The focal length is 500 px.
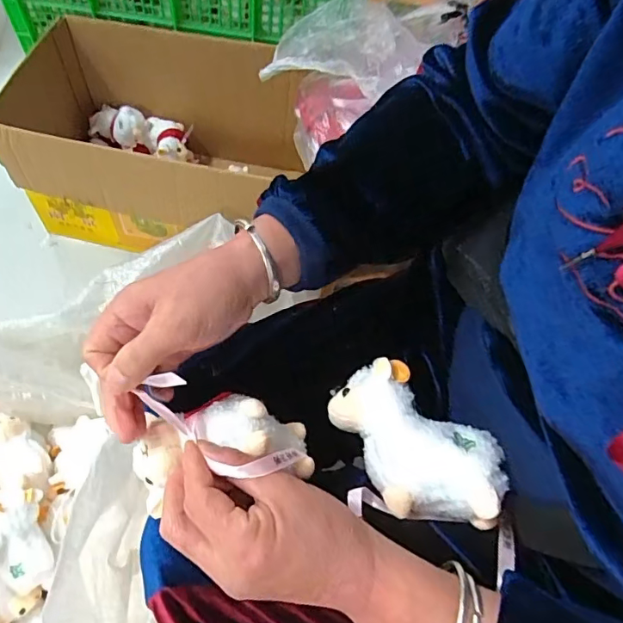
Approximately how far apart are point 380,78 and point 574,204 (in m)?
0.374

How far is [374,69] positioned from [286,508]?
499 mm

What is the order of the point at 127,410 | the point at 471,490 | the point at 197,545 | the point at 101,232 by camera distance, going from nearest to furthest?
the point at 197,545
the point at 127,410
the point at 471,490
the point at 101,232

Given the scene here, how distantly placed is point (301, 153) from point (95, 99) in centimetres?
46.8

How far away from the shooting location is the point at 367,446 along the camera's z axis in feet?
1.241

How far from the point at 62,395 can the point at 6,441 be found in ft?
0.294

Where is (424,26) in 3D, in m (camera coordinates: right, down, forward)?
(0.139, -0.374, 0.679)

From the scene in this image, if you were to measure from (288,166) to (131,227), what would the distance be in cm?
38.0

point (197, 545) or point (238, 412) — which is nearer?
point (197, 545)

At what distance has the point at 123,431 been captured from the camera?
12.07 inches

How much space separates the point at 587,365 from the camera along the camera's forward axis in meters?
0.277

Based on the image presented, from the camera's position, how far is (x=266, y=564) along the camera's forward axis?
27.1 cm

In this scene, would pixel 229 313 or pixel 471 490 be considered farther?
pixel 471 490

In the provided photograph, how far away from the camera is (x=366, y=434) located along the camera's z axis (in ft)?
1.248

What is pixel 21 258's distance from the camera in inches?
37.36

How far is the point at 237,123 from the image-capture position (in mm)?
975

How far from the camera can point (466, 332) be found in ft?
1.422

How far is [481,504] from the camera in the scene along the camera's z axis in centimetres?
35.0

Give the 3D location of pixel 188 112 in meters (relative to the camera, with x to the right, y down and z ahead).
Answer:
(-0.248, -0.394, 0.944)

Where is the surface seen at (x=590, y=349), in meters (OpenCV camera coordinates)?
(0.131, 0.018, 0.273)

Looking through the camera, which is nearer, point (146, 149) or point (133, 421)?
point (133, 421)

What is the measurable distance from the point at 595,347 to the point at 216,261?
208mm

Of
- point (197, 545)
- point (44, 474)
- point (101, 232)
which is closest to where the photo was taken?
point (197, 545)
